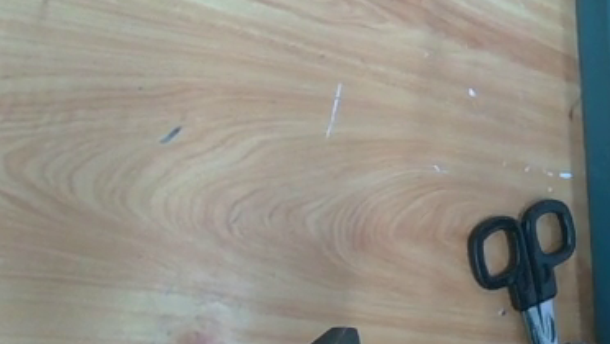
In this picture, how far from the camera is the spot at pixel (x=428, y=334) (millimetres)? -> 303 millimetres.
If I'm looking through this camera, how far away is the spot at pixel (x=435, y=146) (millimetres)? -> 309 millimetres.
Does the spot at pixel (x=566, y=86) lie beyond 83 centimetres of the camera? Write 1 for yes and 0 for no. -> 0
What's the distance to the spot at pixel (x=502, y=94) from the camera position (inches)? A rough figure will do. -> 13 inches.
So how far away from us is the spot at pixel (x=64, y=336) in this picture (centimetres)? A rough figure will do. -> 24 centimetres.
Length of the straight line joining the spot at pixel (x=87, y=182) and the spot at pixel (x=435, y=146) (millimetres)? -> 140 millimetres.
